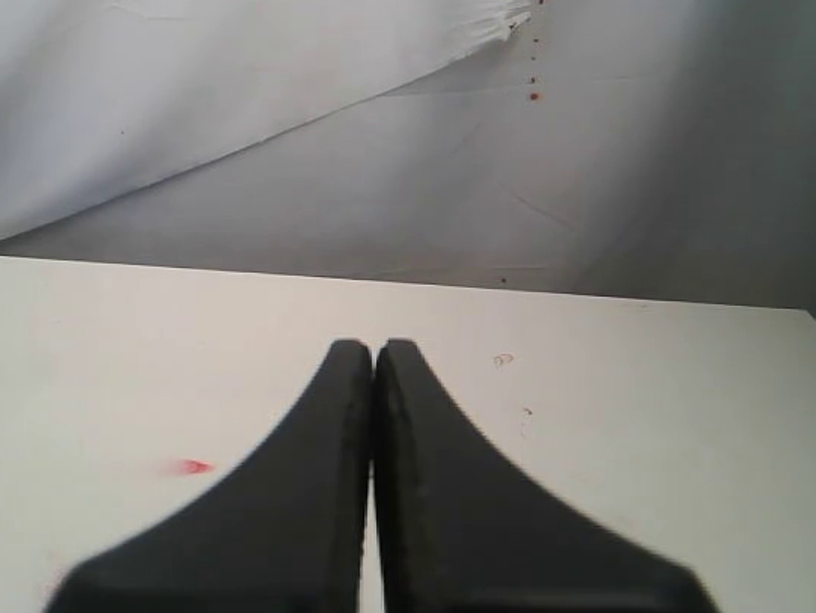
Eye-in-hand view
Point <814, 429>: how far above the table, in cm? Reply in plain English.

Relative to the table, the height of point <814, 429> is 0.0cm.

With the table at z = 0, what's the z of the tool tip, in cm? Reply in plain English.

To bring its tips level with the table, the hand must descend 23.3cm.

